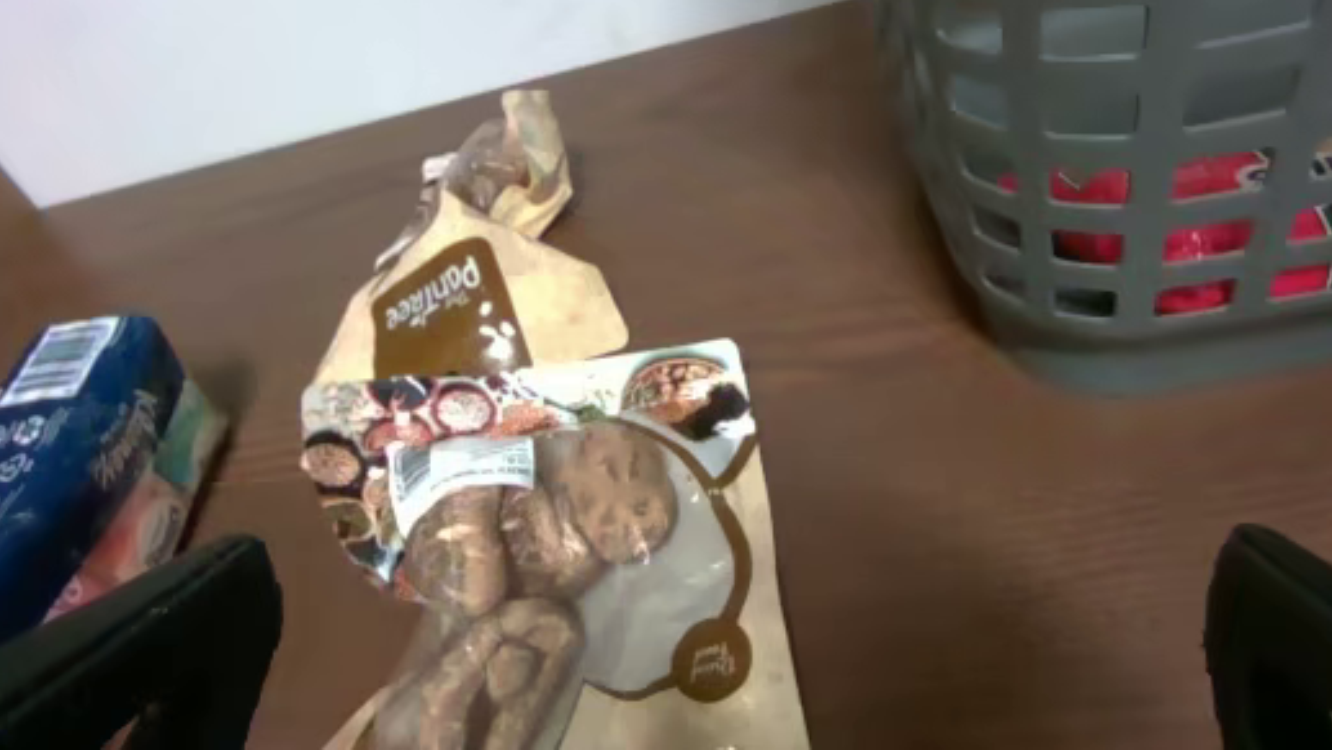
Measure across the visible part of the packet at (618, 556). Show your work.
Actual span: about 12.8 cm
Edges: (370, 579), (772, 542)
Span in pixels = sqrt((772 - 370)^2 + (579 - 542)^2) = 404 px
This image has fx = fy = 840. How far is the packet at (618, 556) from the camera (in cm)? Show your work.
Distance from the camera = focal length * actual span / span in pixels = 840 * 12.8 / 404 = 26.6 cm
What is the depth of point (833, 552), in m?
0.269
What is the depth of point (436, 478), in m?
0.256
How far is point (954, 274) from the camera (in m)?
0.353
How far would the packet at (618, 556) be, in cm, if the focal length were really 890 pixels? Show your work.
Distance from the camera = focal length * actual span / span in pixels = 890 * 12.8 / 404 = 28.2 cm
